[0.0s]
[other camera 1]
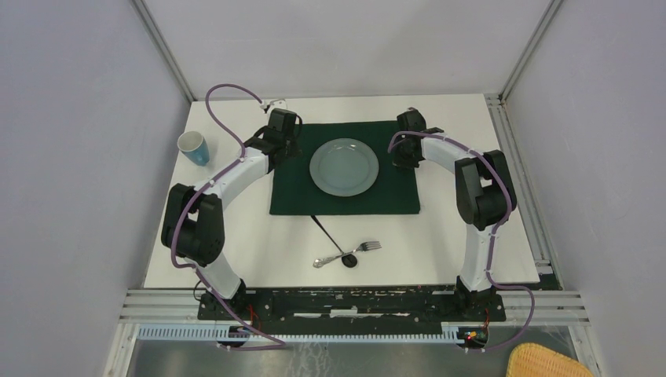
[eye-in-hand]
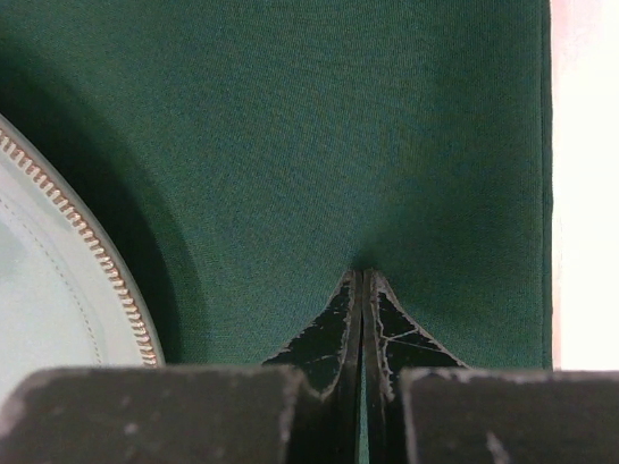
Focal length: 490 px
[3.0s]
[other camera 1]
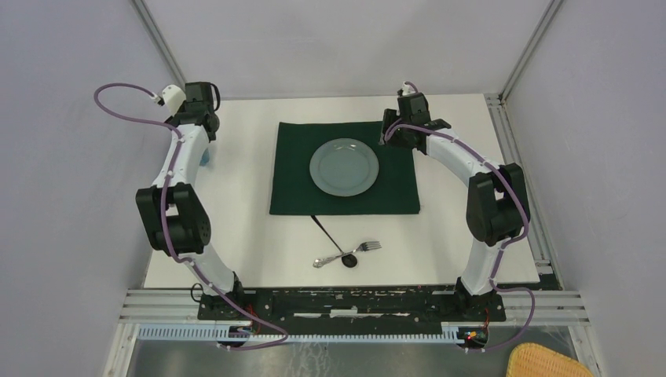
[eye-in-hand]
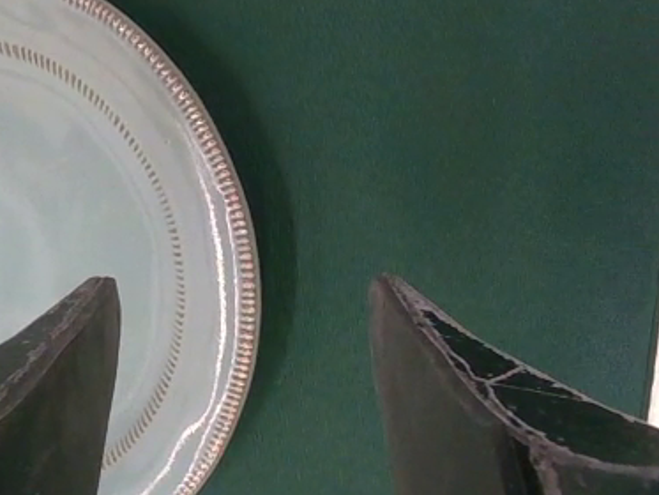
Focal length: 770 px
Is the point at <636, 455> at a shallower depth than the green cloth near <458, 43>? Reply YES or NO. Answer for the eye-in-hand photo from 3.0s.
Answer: YES
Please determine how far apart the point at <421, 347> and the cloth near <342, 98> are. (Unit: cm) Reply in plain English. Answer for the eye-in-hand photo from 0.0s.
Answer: Just about 7.2 cm.
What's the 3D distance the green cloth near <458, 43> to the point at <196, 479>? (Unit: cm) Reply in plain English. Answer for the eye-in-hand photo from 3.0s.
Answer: I get 16.4 cm.
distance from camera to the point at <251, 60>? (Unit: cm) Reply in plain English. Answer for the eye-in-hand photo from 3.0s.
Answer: Depth: 24.2 cm.
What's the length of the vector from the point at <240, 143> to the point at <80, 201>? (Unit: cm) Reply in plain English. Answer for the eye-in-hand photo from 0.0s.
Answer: Straight line: 4.9 cm.
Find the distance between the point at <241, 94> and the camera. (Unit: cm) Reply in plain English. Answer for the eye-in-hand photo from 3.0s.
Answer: 24.5 cm, roughly.
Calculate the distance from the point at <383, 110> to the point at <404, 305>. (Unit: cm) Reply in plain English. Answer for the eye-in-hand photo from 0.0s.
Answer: Straight line: 6.0 cm.
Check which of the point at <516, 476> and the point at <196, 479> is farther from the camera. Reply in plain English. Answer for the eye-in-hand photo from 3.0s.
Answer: The point at <196, 479>, it's more distant.
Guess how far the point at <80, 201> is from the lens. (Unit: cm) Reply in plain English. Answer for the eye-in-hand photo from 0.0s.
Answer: About 14.9 cm.
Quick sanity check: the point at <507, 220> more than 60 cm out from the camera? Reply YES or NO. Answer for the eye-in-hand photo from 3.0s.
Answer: NO
